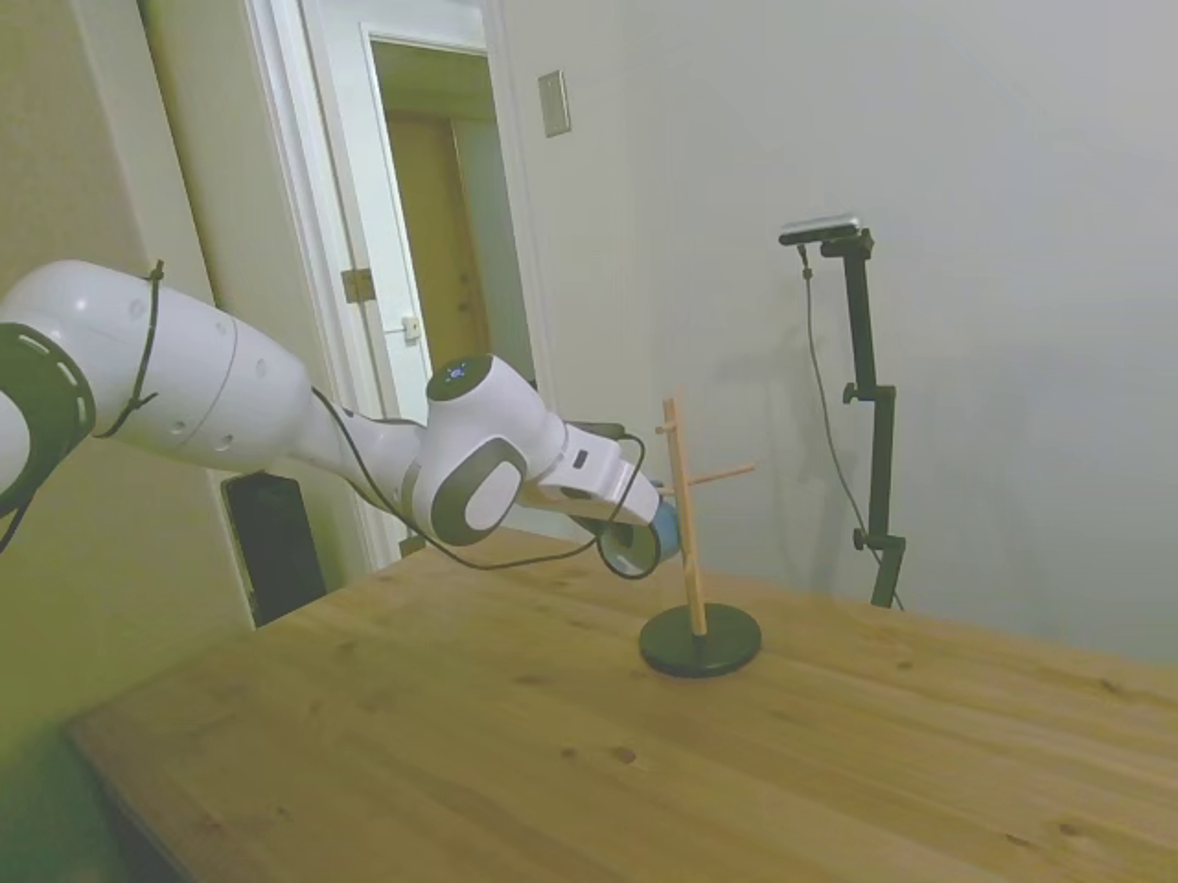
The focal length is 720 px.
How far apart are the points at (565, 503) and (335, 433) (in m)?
0.267
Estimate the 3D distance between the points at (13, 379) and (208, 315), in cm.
14.2
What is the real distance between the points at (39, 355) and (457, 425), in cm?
32.4
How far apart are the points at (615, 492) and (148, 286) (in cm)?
44.4
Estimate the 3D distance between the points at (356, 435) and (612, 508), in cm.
27.4
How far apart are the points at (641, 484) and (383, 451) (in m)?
0.265
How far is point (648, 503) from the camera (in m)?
0.773
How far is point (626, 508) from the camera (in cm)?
75.1
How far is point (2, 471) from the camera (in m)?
0.355
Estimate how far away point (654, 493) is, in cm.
78.1
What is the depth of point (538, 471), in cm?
73.2
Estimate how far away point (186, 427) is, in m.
0.475
